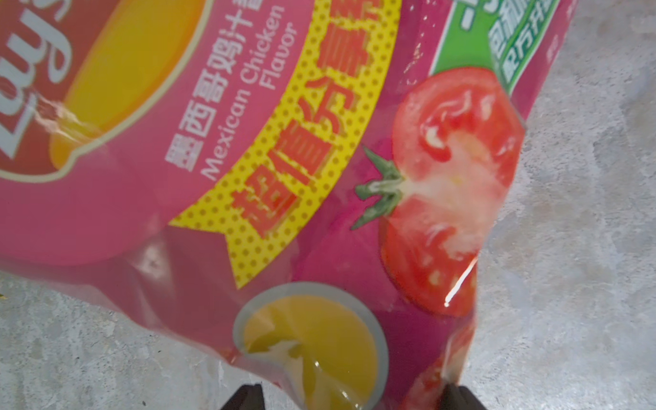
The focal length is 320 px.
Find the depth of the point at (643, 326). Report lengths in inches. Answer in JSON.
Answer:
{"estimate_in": 5.8}
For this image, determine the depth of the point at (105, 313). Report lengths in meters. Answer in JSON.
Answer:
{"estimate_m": 0.195}
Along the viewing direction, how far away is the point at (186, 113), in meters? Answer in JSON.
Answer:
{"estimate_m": 0.074}
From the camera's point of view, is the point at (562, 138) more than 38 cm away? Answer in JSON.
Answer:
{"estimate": false}
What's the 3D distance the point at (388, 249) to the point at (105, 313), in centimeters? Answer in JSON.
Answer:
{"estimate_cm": 19.3}
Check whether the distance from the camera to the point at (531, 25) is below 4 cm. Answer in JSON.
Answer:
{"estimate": false}
